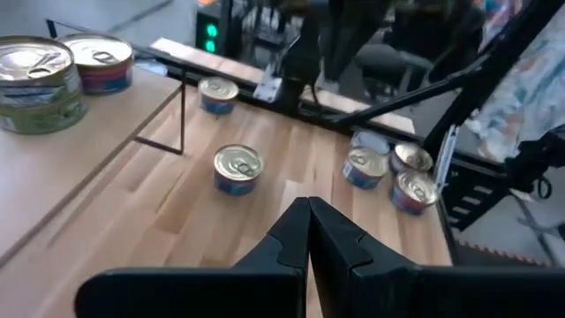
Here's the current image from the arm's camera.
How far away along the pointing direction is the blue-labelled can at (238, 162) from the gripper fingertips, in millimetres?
Approximately 361 mm.
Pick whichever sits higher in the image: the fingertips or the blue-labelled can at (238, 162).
In the image, the blue-labelled can at (238, 162) appears higher than the fingertips.
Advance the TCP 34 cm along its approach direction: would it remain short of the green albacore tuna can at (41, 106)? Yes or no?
No
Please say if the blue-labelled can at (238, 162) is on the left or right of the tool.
Going by the photo, left.
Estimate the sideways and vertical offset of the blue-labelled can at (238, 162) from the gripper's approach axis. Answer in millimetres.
It's 89 mm left and 111 mm down.
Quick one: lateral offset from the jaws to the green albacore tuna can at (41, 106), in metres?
Estimate: 0.248 m left.
